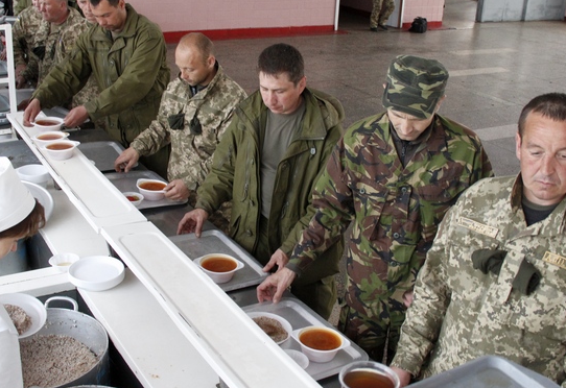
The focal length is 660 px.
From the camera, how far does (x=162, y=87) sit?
4952 millimetres

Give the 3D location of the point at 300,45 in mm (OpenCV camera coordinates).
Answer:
(337, -2941, 13077)

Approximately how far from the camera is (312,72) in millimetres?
11025

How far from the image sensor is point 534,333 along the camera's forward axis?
2103mm

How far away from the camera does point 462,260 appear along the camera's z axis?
2.22 m

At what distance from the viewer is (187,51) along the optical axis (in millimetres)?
3648

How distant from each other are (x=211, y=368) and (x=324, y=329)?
18.0 inches

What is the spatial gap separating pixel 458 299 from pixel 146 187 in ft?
6.87

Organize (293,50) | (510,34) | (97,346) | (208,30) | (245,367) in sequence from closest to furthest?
(245,367) → (97,346) → (293,50) → (208,30) → (510,34)

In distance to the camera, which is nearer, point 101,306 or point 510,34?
point 101,306

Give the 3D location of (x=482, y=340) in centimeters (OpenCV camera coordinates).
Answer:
(65, 48, 219)

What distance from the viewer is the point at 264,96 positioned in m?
3.20

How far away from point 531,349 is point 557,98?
0.79 metres

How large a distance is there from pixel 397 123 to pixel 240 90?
143 centimetres

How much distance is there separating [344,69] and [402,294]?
8.87m

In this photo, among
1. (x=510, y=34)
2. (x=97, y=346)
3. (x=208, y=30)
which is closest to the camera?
(x=97, y=346)

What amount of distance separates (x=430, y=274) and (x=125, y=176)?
222 centimetres

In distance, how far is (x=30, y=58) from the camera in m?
6.03

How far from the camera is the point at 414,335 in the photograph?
7.92ft

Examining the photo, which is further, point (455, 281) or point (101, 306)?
point (101, 306)

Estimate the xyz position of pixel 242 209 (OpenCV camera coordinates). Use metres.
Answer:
(-0.21, 0.08, 3.50)

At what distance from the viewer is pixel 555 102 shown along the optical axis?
202 cm

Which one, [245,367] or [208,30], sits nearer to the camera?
[245,367]
